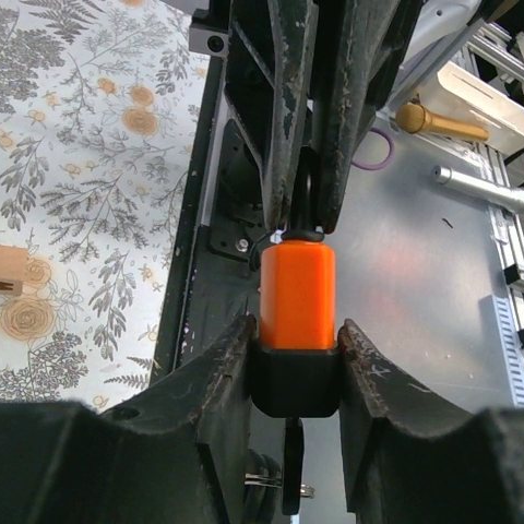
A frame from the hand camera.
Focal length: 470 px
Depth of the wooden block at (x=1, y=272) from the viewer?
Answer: 14.3 inches, roughly.
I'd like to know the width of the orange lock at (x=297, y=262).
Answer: About 0.7 inches across.
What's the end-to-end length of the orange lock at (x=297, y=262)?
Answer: Around 1.1 inches, longest side.
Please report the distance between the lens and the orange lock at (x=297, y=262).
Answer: The depth is 4.6 inches.
